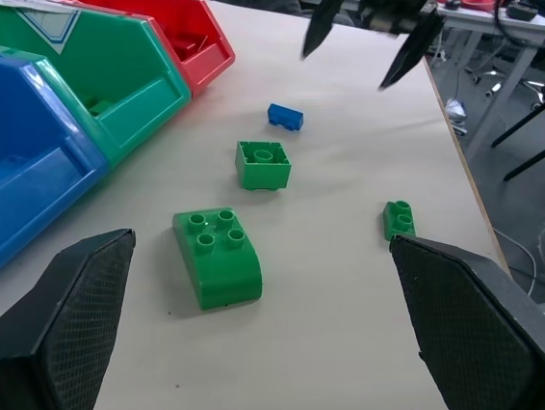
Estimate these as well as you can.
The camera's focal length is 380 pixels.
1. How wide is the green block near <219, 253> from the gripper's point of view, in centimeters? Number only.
3.1
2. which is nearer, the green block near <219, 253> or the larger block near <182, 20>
green block
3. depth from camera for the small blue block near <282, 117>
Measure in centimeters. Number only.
30.8
